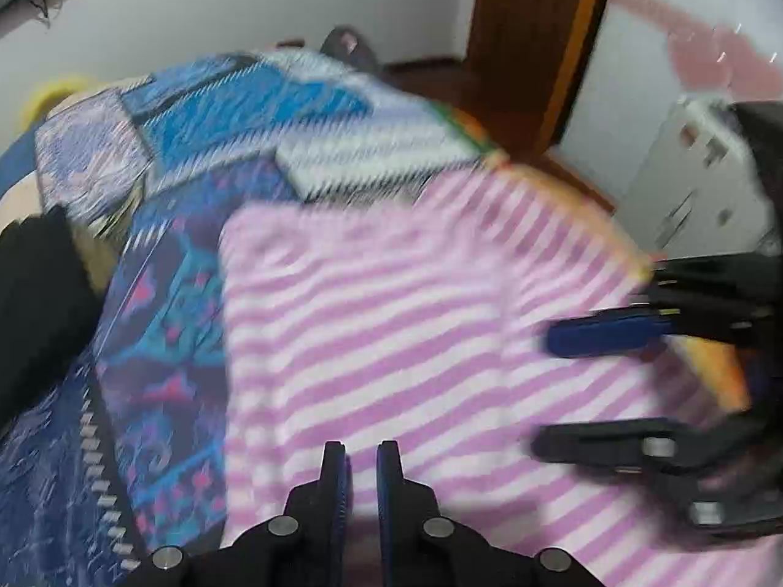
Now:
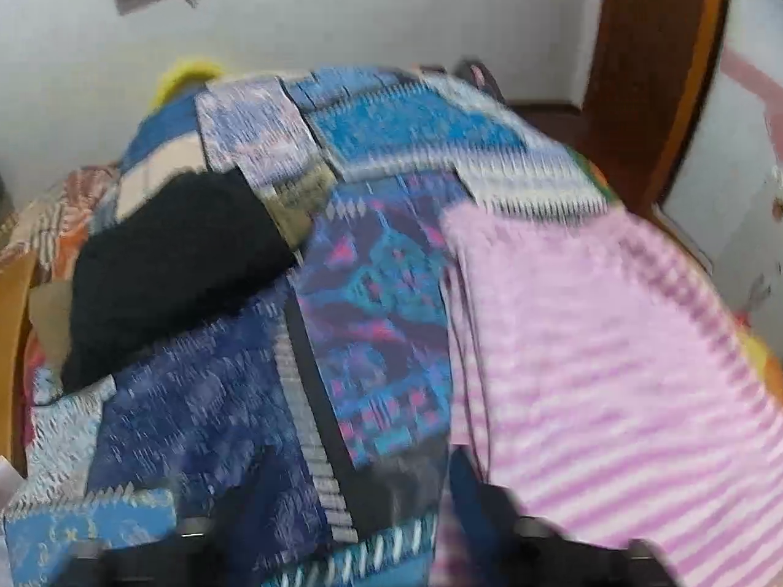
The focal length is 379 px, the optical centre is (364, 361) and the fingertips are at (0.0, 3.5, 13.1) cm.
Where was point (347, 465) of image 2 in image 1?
[147, 560]
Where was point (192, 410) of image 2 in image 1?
[32, 504]
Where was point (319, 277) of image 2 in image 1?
[119, 331]
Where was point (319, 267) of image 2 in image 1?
[118, 318]
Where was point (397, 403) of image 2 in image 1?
[182, 489]
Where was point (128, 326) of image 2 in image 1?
out of view
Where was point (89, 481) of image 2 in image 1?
out of view
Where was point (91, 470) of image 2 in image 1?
out of view
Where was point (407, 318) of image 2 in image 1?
[202, 365]
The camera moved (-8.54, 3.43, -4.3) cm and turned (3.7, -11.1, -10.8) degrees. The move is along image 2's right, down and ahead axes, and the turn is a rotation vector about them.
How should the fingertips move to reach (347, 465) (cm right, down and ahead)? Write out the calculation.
Same point in image 1: (147, 560)
Lens distortion: too large to triangulate
Estimated depth ≈ 20.4 cm
Right of the camera = (x - centre x) · depth / focal length = (347 - 364) · 20.4 / 379 = -0.9 cm
Down from the camera = (y - centre y) · depth / focal length = (465 - 361) · 20.4 / 379 = 5.6 cm
From the fingertips = (right, down, depth) - fingertips = (-0.9, 5.6, 20.4) - (0.0, 3.5, 13.1) = (-0.9, 2.1, 7.3) cm
Is that point where the fingertips would close? no
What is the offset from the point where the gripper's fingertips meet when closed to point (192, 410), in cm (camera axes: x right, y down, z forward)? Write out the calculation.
Same point in image 1: (32, 504)
Lens distortion: too large to triangulate
Estimated depth ≈ 25.8 cm
Right of the camera ≈ -12.8 cm
Down from the camera ≈ 3.6 cm
From the fingertips = (right, down, depth) - fingertips = (-12.8, 3.6, 25.8) - (0.0, 3.5, 13.1) = (-12.8, 0.1, 12.7) cm
Is that point where the fingertips would close? no
